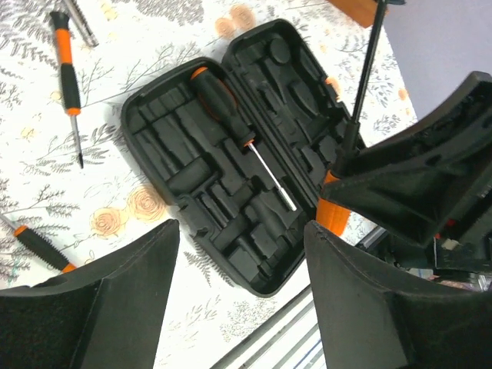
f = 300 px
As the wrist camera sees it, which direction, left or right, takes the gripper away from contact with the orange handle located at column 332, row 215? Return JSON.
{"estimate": "left"}

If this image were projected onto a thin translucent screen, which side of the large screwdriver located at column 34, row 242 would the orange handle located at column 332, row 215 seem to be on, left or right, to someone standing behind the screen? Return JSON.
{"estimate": "left"}

